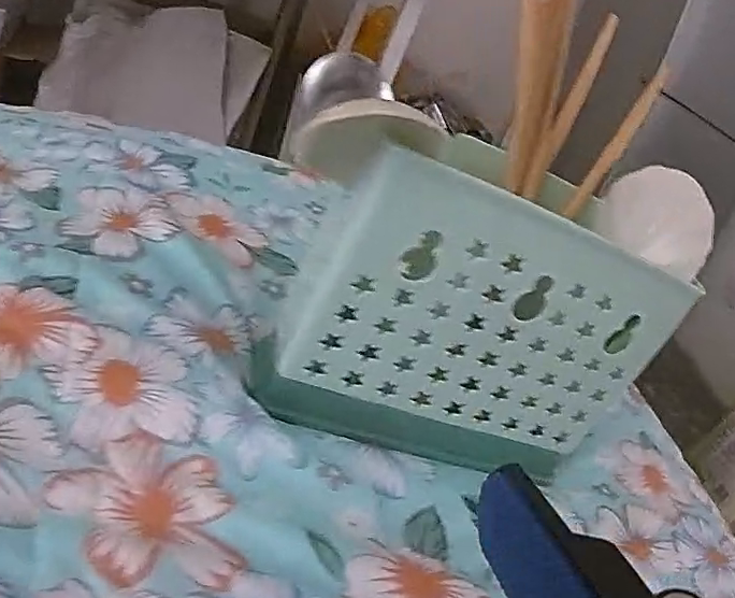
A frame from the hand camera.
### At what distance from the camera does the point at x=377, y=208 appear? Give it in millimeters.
252

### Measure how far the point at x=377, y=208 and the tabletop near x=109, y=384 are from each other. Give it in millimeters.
127

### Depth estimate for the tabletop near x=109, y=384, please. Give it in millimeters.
249

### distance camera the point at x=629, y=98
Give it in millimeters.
1930

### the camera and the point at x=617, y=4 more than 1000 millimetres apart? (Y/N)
Y

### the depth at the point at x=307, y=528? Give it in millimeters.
242

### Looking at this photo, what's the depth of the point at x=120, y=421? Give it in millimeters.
238

